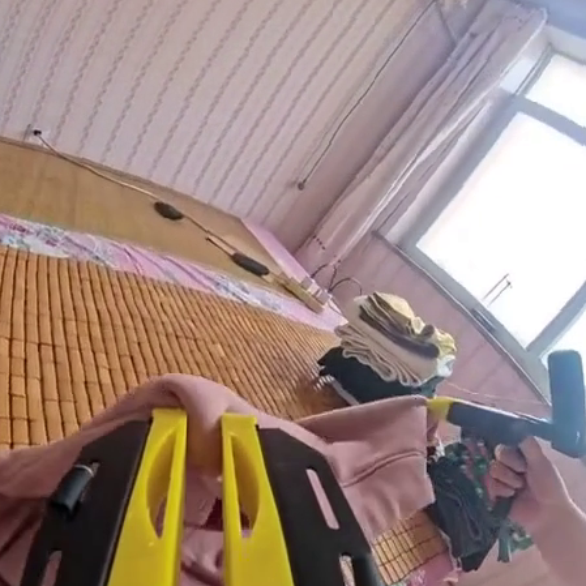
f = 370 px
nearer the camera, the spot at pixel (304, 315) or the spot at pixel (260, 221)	The spot at pixel (304, 315).
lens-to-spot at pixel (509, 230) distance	2.03 m.
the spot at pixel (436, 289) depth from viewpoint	2.04 m.
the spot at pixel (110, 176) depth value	1.56 m.
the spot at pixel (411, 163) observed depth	2.15 m.
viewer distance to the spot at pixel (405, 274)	2.18 m.
